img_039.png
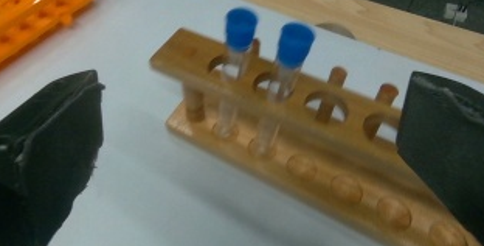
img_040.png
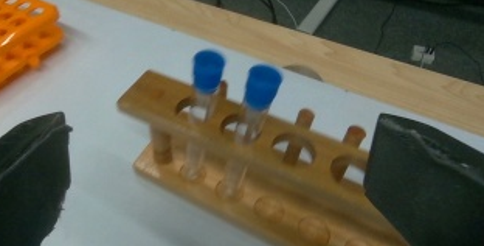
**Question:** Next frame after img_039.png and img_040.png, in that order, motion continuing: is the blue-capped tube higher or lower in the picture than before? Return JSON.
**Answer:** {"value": "lower"}

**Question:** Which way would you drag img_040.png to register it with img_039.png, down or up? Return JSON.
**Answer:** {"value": "up"}

